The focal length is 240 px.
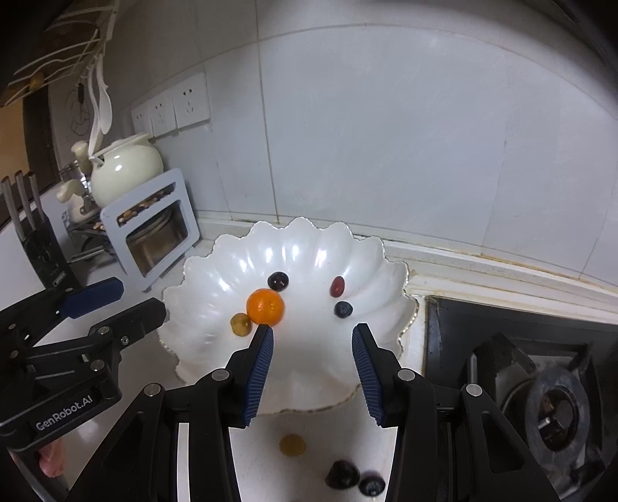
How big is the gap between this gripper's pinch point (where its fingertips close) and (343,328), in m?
0.15

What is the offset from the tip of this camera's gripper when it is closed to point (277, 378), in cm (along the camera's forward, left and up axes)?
(9.6, 3.8, -8.0)

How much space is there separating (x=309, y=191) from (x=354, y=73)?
0.19 m

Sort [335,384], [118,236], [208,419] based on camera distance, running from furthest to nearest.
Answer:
[118,236] → [335,384] → [208,419]

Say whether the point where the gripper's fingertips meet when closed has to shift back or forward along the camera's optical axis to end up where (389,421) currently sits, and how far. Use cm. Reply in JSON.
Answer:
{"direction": "back", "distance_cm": 6.6}

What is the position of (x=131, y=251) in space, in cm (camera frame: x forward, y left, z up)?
(31.0, 29.9, 2.4)

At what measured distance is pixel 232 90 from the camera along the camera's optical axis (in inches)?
10.99

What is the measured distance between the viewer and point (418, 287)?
1.073ft

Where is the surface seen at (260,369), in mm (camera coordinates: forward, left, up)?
(90, 22, -43)

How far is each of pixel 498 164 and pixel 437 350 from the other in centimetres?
25.0

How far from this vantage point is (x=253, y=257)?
34.6 centimetres

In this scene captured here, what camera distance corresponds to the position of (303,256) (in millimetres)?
354

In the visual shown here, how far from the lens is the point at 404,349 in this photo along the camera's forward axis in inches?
9.83

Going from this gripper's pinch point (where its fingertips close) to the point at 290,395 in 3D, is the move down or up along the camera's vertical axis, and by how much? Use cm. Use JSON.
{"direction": "down", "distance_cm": 8.5}

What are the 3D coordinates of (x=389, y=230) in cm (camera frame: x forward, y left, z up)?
(34.4, -11.6, 5.3)

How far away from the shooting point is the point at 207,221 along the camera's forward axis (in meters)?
0.45

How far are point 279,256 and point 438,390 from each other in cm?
30.8

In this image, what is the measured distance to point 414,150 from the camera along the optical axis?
259mm

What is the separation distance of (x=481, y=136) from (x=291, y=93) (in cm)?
25.7

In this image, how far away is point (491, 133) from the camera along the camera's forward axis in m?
0.20

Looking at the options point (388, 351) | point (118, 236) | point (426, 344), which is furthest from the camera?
point (118, 236)

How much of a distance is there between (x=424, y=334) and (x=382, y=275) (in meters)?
0.09

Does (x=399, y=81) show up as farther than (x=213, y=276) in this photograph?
No

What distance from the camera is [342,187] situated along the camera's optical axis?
1.082ft

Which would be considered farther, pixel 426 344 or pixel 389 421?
pixel 426 344

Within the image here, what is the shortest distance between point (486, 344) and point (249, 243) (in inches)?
13.27
